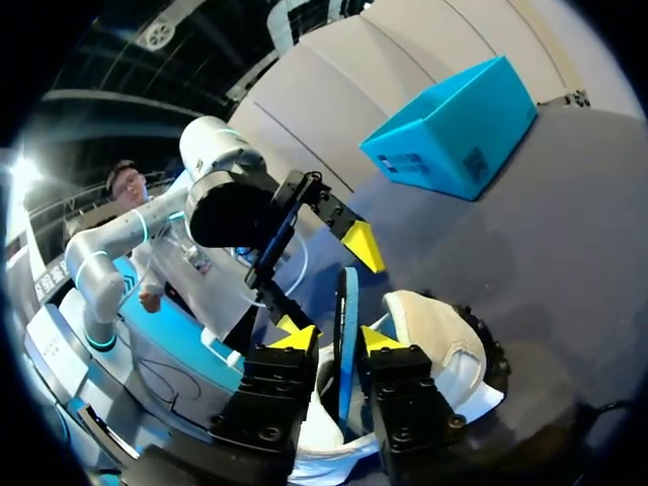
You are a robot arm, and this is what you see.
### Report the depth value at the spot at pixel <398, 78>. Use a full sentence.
Along the camera's viewing axis, the spot at pixel <398, 78> is 4.5 ft out.

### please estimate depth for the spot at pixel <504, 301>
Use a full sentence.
The spot at pixel <504, 301> sits 0.5 ft from the camera.

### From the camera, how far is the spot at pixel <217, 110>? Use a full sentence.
The spot at pixel <217, 110> appears at a camera distance of 13.2 ft.

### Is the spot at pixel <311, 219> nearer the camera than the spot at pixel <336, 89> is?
no

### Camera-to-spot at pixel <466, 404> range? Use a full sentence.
The spot at pixel <466, 404> has a depth from the camera of 0.3 ft.

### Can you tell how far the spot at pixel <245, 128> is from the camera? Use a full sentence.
The spot at pixel <245, 128> has a depth from the camera of 5.1 ft.

